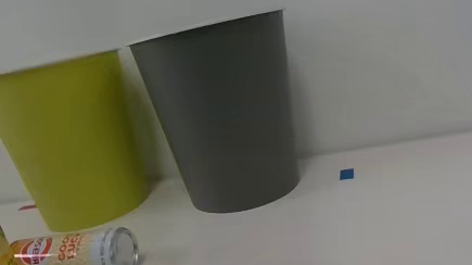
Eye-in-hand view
The gray bin is approximately 16.1 cm in width.
The range from the camera to the gray bin is 49.7 cm.
From the viewpoint of this photo, the can @ (109, 253) is 41.8 cm away.
